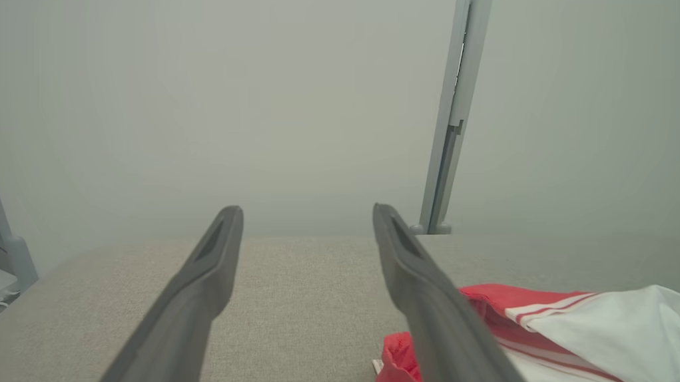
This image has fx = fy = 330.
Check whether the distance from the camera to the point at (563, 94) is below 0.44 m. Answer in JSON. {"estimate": false}
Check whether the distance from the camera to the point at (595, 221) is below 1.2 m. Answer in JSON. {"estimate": true}
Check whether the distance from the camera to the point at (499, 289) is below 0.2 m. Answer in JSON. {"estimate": false}
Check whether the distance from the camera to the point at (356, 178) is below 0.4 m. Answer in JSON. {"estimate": false}
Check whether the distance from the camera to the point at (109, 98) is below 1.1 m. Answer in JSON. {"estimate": true}
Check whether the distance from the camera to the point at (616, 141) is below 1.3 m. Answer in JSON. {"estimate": true}
